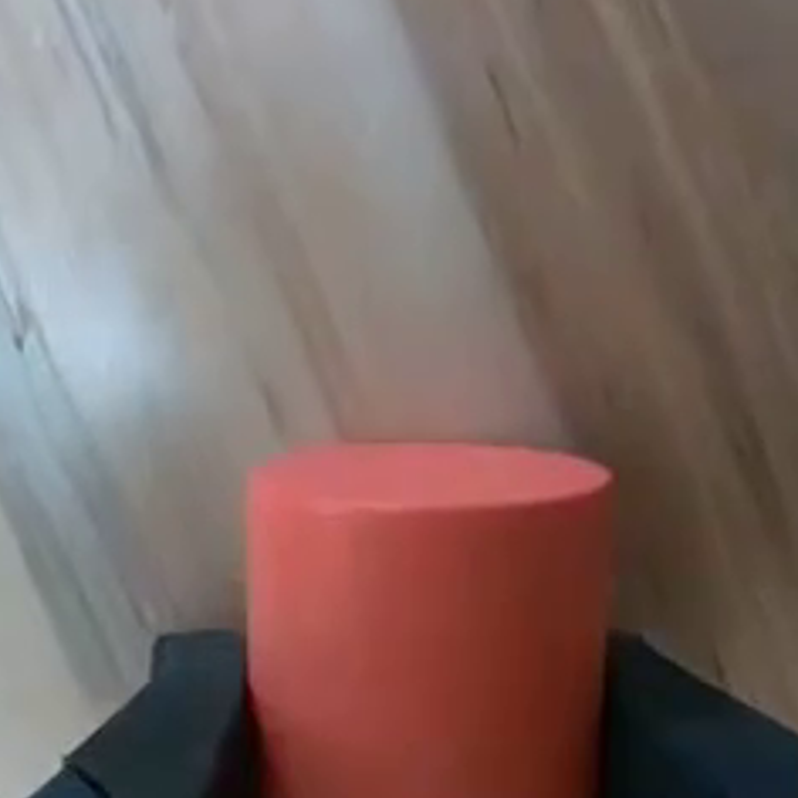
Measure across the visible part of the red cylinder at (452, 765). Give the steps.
Physical size ≈ 2.6 cm
Edges: (265, 765), (596, 765)
Size in the image = 596 − 265 = 331 px
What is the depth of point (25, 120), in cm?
9.0
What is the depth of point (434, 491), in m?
0.081
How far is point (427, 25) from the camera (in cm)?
8.7
